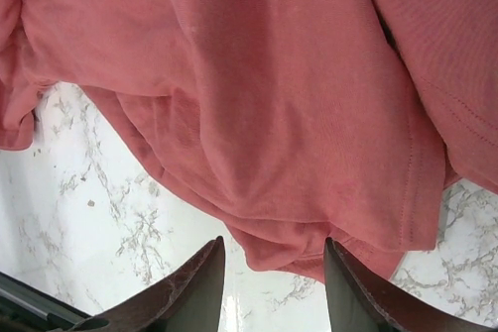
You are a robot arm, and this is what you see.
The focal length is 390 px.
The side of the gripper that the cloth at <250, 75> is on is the left.
